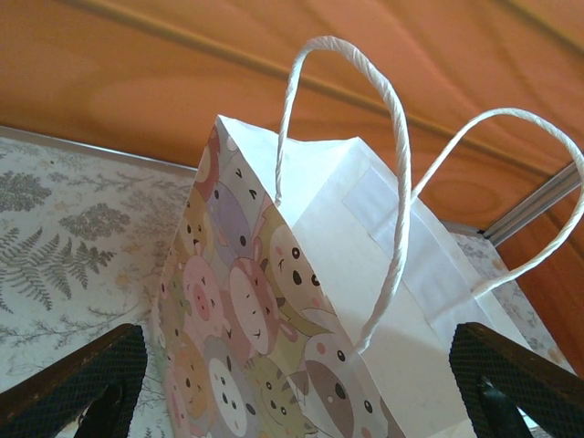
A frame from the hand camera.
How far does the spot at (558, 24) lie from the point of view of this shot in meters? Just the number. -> 0.512
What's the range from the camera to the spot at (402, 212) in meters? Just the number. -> 0.096
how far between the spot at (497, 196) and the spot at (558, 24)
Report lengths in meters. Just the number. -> 0.384
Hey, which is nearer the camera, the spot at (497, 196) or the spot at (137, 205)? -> spot at (137, 205)
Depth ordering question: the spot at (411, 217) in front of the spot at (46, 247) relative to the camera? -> Yep.
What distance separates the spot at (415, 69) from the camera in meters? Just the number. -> 0.534
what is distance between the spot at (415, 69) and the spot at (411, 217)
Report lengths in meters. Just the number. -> 0.378
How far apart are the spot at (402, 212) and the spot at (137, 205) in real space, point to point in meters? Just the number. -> 0.439
